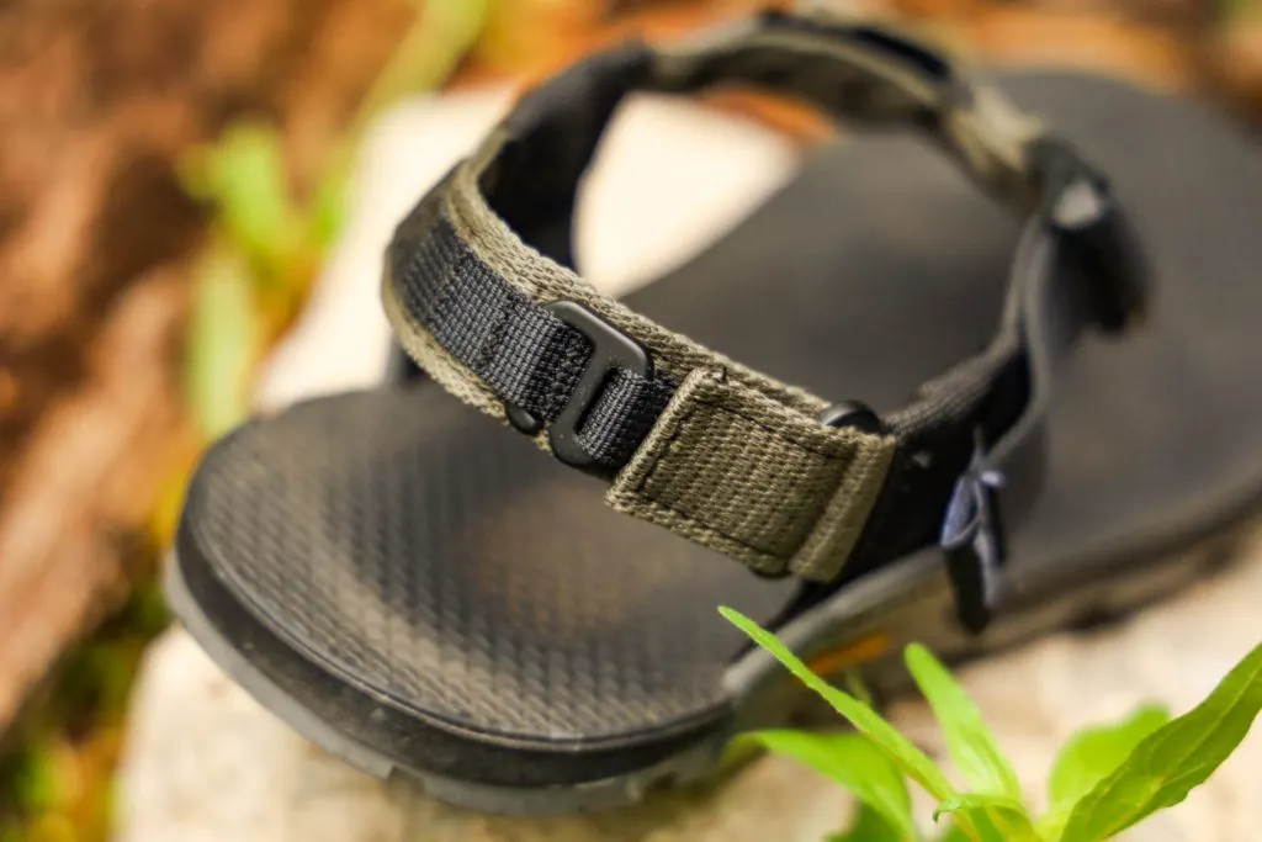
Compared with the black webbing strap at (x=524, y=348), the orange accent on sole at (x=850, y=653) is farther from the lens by 4.6 centimeters.
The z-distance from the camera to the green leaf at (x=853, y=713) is 23.9 centimeters.
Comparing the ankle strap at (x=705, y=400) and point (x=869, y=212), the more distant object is point (x=869, y=212).
